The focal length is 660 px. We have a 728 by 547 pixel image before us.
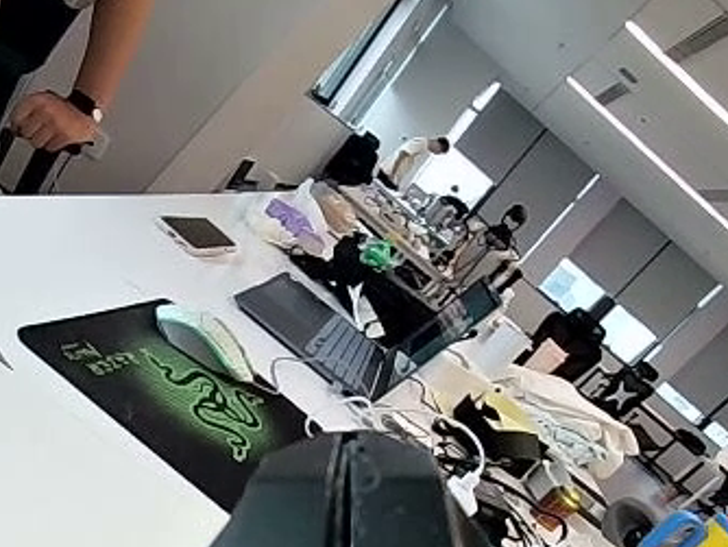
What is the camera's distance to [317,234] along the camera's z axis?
1.427 metres

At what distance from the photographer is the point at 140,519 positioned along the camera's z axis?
0.410 metres

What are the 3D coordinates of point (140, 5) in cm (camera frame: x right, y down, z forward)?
(-39.6, -46.1, 127.3)

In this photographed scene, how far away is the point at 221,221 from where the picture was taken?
1.247 meters

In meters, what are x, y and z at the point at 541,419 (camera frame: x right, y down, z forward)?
(0.440, 0.359, 1.602)

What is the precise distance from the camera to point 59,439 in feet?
1.405

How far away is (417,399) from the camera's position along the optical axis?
1136 mm

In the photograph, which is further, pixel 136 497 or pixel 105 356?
pixel 105 356

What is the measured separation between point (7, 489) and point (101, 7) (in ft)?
3.595

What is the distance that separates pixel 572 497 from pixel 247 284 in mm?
619

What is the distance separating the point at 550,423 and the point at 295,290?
80.3 cm

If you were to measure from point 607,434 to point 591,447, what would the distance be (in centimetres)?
5.4

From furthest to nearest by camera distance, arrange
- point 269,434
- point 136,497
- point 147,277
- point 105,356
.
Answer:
point 147,277
point 269,434
point 105,356
point 136,497

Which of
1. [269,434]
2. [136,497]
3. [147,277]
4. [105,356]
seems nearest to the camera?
[136,497]

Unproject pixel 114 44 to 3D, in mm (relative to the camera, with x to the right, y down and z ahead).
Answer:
(-442, -394, 1259)

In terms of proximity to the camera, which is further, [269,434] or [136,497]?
[269,434]

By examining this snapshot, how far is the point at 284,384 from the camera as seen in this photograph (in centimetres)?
79.0

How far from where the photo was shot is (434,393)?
1249mm

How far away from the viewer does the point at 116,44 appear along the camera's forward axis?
1262 millimetres

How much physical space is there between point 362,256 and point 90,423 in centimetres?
95.5

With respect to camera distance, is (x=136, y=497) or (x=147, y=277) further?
(x=147, y=277)

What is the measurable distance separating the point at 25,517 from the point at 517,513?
2.679 feet

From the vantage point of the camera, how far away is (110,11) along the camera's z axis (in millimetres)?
1254
